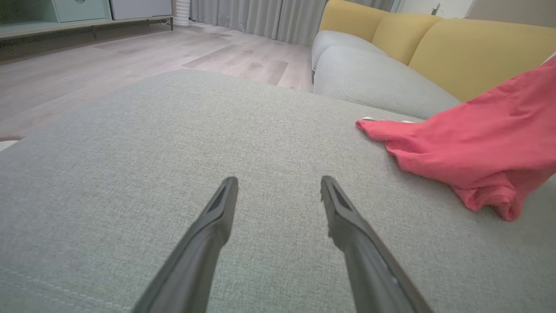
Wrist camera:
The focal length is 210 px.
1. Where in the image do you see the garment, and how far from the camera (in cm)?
x=474, y=143, 25 centimeters
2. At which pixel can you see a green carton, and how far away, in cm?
I don't see a green carton.
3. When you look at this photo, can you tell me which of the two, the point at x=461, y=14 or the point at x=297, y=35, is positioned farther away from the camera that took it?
the point at x=297, y=35
